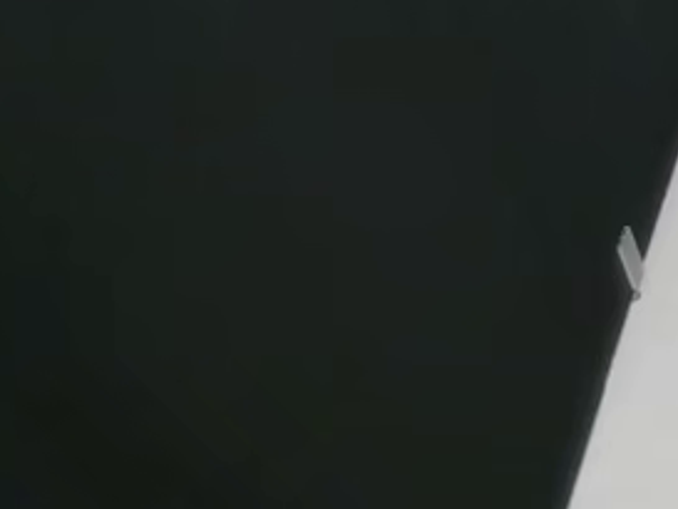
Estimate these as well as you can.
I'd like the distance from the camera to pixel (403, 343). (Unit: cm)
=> 65.9
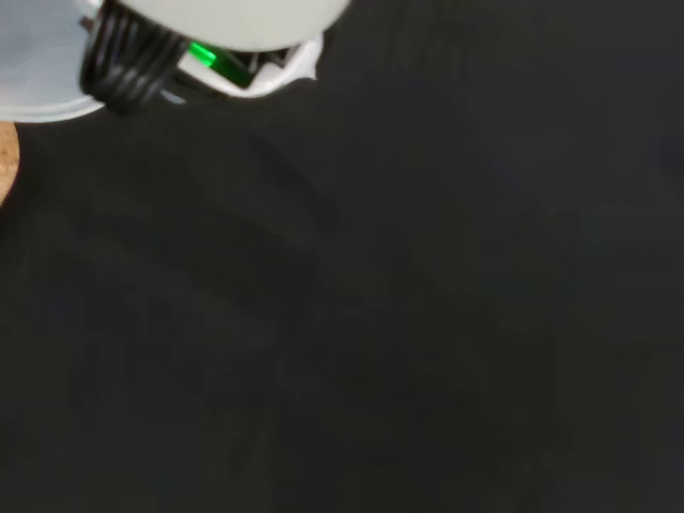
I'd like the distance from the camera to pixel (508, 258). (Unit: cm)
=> 49.9
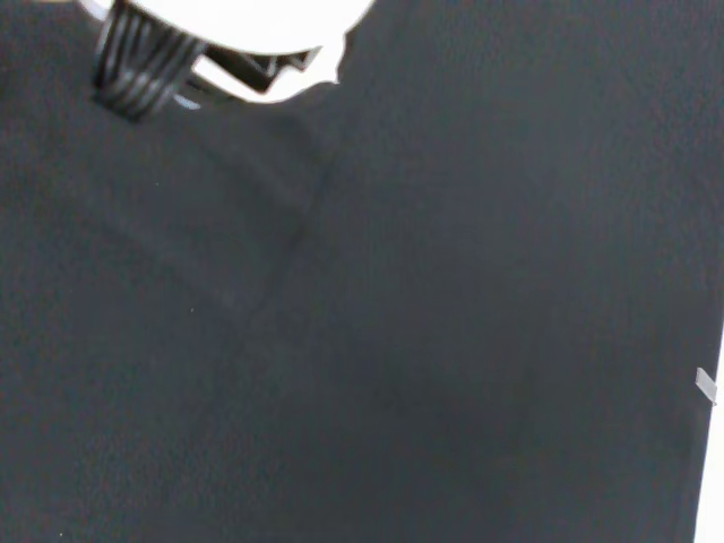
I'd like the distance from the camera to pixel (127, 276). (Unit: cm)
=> 30.1
